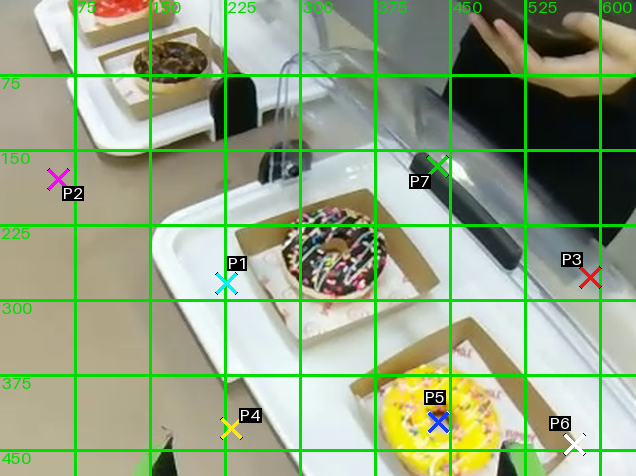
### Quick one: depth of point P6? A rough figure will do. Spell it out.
four hundred eleven millimetres

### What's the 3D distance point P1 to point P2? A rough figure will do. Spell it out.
two hundred forty-three millimetres

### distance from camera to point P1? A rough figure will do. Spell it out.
five hundred fifteen millimetres

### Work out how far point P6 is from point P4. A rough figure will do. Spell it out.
two hundred seventy-four millimetres

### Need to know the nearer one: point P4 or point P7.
point P7

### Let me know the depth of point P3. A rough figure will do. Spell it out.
three hundred twenty-six millimetres

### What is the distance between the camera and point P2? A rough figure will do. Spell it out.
five hundred ninety-six millimetres

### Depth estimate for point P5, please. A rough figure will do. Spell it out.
four hundred thirty-one millimetres

